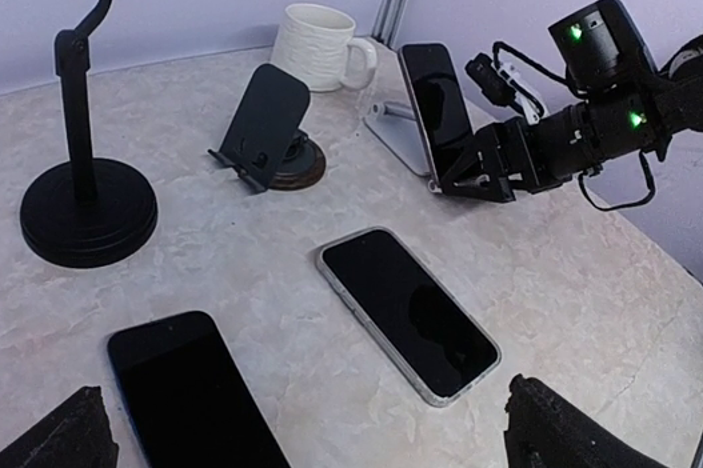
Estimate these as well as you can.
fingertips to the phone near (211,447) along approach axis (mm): 77
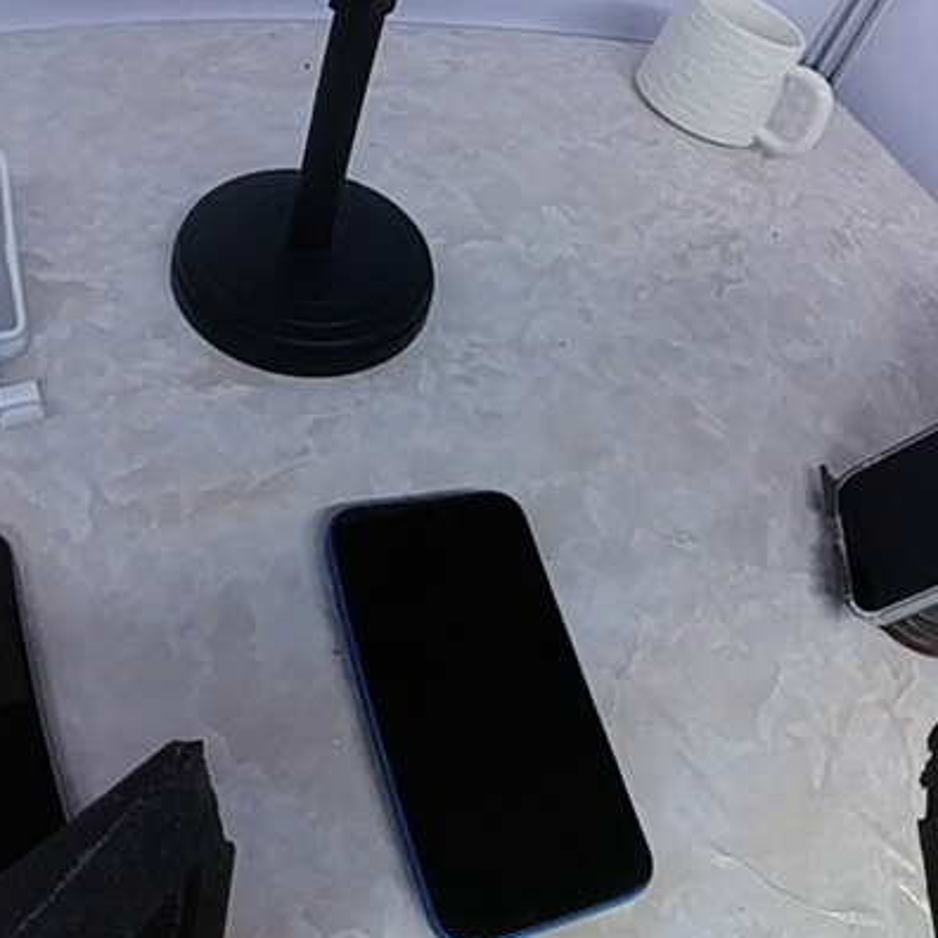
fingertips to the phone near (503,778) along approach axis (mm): 92
